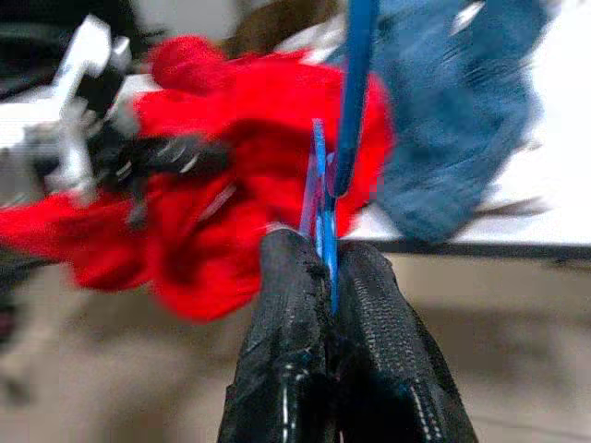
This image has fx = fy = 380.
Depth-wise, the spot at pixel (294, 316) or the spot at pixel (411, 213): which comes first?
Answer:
the spot at pixel (294, 316)
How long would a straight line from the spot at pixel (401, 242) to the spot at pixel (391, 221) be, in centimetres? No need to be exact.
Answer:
~2 cm
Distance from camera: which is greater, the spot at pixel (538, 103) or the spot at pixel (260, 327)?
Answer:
the spot at pixel (538, 103)
